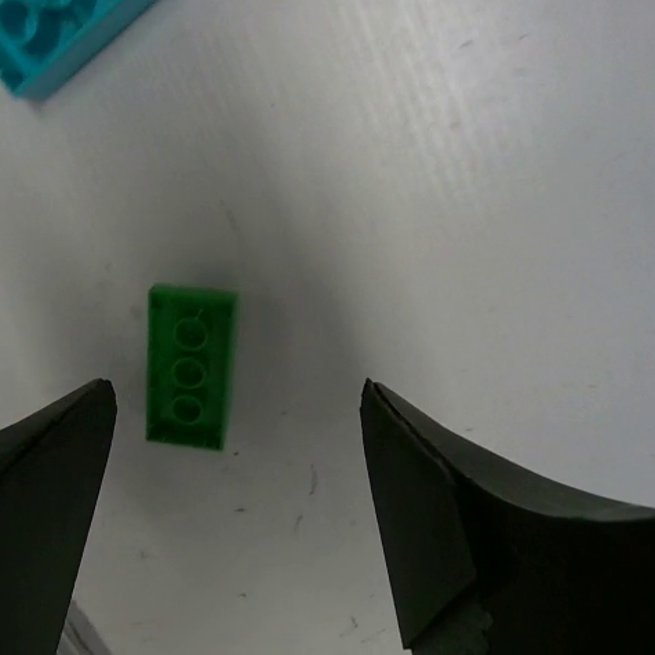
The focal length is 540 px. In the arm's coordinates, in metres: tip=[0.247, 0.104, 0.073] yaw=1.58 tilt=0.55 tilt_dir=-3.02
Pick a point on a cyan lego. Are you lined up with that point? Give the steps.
Cyan lego: at (36, 37)
Where the gripper would land: (255, 321)
Gap right in the picture ≈ -0.065 m
Gap up in the picture ≈ 0.095 m
Picture right, in the arm's axes = (cos(yaw), sin(yaw)) = (cos(1.58), sin(1.58)) = (-0.009, 1.000)
Picture up, in the arm's axes = (-sin(yaw), cos(yaw)) = (-1.000, -0.009)
Move = gap right * picture right + gap up * picture up = -0.065 * (-0.009, 1.000) + 0.095 * (-1.000, -0.009) = (-0.094, -0.066) m
New position = tip + move = (0.247, 0.104) + (-0.094, -0.066) = (0.153, 0.038) m
Length of the move = sqrt((-0.094)^2 + (-0.066)^2) = 0.115 m
Lined up (within 0.02 m)? 0.115 >= 0.02, so no
